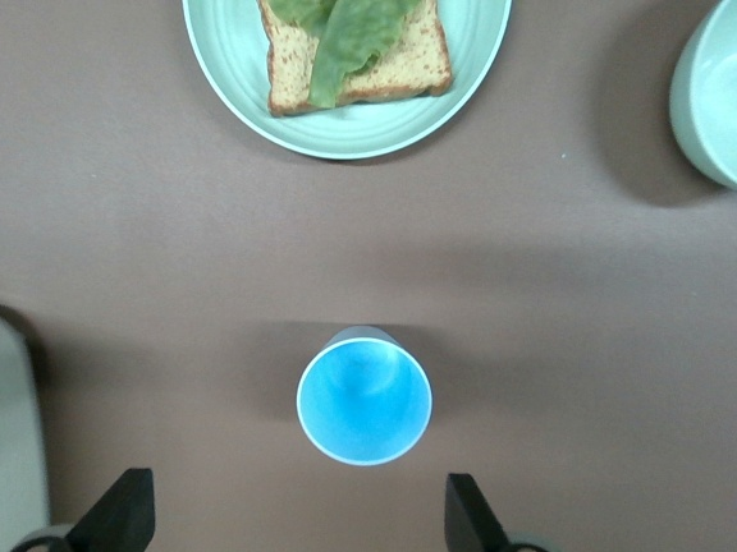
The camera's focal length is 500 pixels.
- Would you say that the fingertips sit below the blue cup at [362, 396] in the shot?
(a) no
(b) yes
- (b)
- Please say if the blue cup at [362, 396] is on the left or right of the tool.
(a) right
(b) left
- (a)
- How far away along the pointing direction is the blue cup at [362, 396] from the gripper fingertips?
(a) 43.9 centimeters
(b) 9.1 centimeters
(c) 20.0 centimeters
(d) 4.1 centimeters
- (c)
